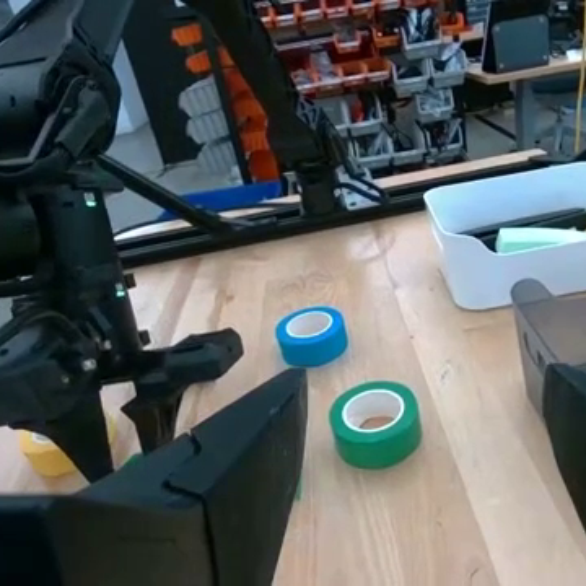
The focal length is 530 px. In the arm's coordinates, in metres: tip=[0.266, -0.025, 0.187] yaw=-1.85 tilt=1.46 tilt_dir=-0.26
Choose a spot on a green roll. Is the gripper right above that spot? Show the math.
Green roll: pixel (375, 425)
Where the gripper would land: below the image
Gap right in the image ≈ -0.039 m
Gap up in the image ≈ 0.187 m
Image right, in the arm's axes = (cos(yaw), sin(yaw)) = (cos(-1.85), sin(-1.85)) = (-0.276, -0.961)
Image up, in the arm's axes = (-sin(yaw), cos(yaw)) = (0.961, -0.276)
Move = gap right × image right + gap up × image up = -0.039 × (-0.276, -0.961) + 0.187 × (0.961, -0.276) = (0.190, -0.014) m
Target = tip + move = (0.266, -0.025) + (0.190, -0.014) = (0.456, -0.039) m
Length of the move = √(0.190² + (-0.014)²) = 0.191 m
Lined up (within 0.02 m)? 0.191 ≥ 0.02, so no
